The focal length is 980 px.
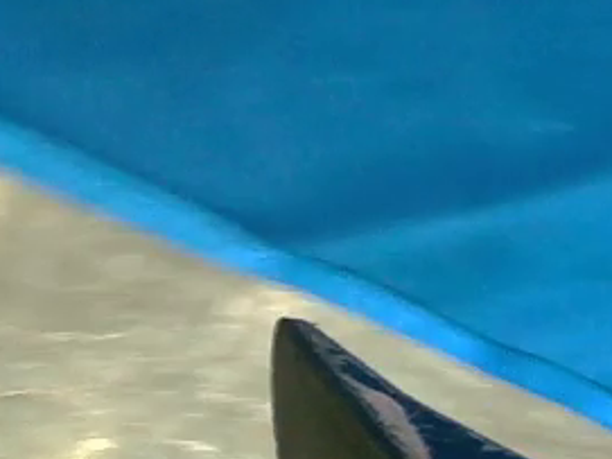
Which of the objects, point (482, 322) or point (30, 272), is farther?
point (482, 322)

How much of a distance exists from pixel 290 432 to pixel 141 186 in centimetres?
6.6

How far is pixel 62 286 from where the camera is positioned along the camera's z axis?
20.0cm

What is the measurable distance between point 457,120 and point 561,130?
0.86 inches

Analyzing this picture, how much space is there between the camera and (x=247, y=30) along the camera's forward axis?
17.6cm

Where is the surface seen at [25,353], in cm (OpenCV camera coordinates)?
(-6.2, 2.7, 20.8)

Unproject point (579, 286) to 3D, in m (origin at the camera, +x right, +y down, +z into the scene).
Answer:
(0.058, 0.012, 0.235)

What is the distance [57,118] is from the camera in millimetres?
176

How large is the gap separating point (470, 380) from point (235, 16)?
115 mm

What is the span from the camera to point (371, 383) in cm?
12.0

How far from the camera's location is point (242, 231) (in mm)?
202

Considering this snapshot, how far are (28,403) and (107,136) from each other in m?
0.072

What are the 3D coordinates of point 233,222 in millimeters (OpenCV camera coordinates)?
(-15, -1, 201)

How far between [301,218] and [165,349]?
0.044 metres

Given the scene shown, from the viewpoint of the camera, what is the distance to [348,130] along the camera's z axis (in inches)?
7.65

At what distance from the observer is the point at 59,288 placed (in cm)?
20.0

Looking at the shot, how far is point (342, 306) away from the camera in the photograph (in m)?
0.221

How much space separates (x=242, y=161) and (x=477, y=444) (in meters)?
0.100

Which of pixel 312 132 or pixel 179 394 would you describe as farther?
pixel 179 394

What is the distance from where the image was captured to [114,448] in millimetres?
232
